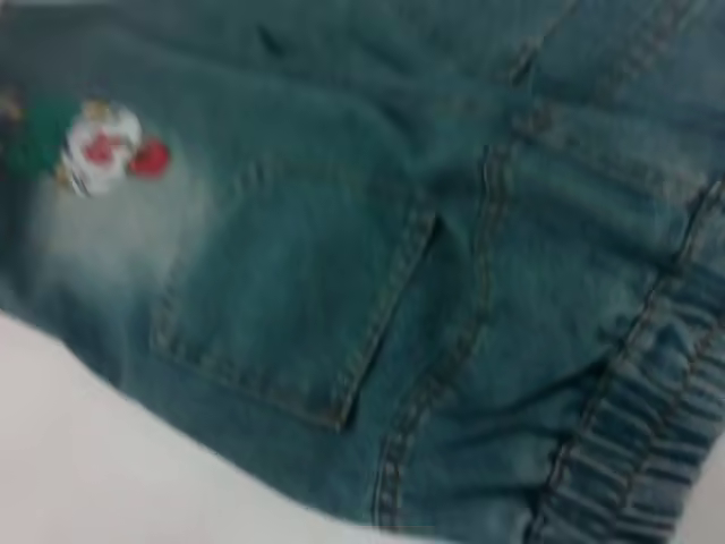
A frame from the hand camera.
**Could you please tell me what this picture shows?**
It shows a blurry close-up of a blue denim garment with a stitched pocket, a gathered elastic band and a colourful embroidered design, lying on a pale surface.

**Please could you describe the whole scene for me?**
A blue denim garment fills most of the view, with a patch pocket near the middle and a gathered, elastic-looking band at the lower right. A white, red and green decoration sits on a faded area at the upper left. The pale surface beneath shows along the bottom, and the photo is rather blurry.

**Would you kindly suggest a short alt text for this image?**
Blue denim garment with a patch pocket and floral-looking embroidery on a white surface.

**From the camera's point of view, is the spot at pixel 442,35 more than 17 centimetres away? Write 1 for yes and 0 for no.**
1

**Measure the straight-line distance from the spot at pixel 44,371 to the back pocket at 295,307. [centimetres]**
16.3 centimetres

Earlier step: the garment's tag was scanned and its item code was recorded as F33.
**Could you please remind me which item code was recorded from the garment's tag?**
Item code F33.

**How far into the scene is the ruched waist at 646,452, counting from the camera? [centimetres]**
25.2 centimetres

**How far does the camera sit from the back pocket at 295,307? [centimetres]**
33.5 centimetres

